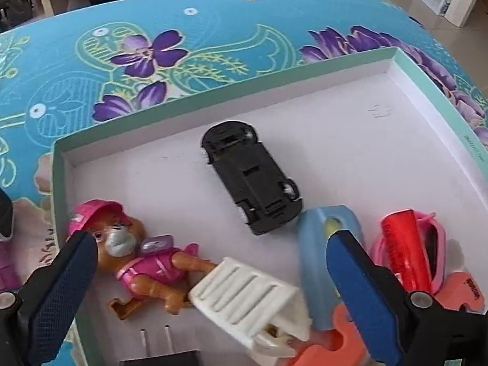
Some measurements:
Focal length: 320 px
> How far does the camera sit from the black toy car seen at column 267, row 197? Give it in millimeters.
about 170 millimeters
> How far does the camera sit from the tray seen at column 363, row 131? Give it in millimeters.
about 228 millimeters
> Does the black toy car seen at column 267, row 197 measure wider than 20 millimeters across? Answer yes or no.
yes
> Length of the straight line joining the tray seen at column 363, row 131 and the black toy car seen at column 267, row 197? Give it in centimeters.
about 11.3 centimeters
